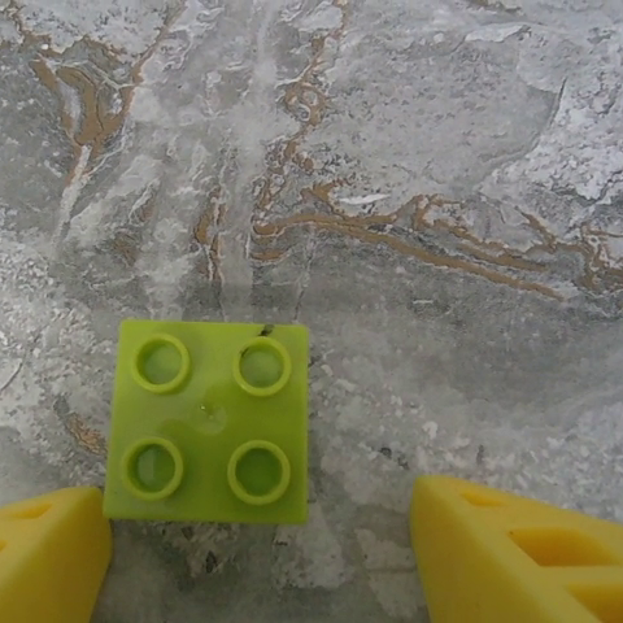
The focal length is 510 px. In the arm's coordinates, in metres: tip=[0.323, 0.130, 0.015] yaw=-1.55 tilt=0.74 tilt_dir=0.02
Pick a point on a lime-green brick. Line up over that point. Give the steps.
Lime-green brick: at (208, 441)
Spot straight below the gripper: (254, 503)
Gap right in the picture ≈ -0.007 m
Gap up in the picture ≈ 0.011 m
Picture right, in the arm's axes = (cos(yaw), sin(yaw)) = (cos(-1.55), sin(-1.55)) = (0.021, -1.000)
Picture up, in the arm's axes = (-sin(yaw), cos(yaw)) = (1.000, 0.021)
Move = gap right × picture right + gap up × picture up = -0.007 × (0.021, -1.000) + 0.011 × (1.000, 0.021) = (0.011, 0.007) m
Target = tip + move = (0.323, 0.130) + (0.011, 0.007) = (0.334, 0.137) m
Distance to move = √(0.011² + 0.007²) = 0.013 m
Already lined up (within 0.02 m)? 0.013 < 0.02, so yes
